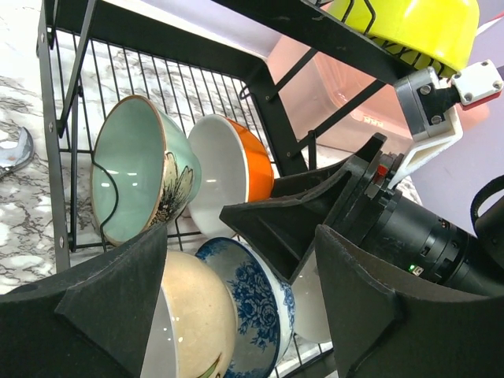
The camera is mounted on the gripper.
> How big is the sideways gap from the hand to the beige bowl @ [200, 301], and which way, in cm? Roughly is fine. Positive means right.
-3
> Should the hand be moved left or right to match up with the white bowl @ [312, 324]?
right
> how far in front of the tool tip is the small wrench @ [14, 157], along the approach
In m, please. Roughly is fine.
0.11
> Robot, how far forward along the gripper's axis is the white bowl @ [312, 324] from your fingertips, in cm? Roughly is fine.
2
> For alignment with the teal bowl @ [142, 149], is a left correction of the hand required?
yes
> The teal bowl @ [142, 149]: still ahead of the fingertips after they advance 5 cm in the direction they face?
yes
